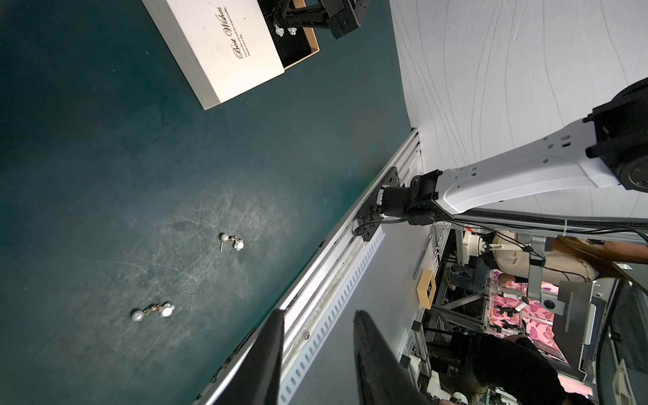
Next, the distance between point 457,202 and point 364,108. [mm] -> Just about 236 millimetres.
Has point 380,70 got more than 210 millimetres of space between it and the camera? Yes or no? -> yes
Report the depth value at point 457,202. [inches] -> About 15 inches from the camera.
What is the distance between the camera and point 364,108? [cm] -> Around 46 centimetres.
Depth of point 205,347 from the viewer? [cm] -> Estimated at 24 centimetres.
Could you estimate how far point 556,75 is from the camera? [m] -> That's 0.48 metres.
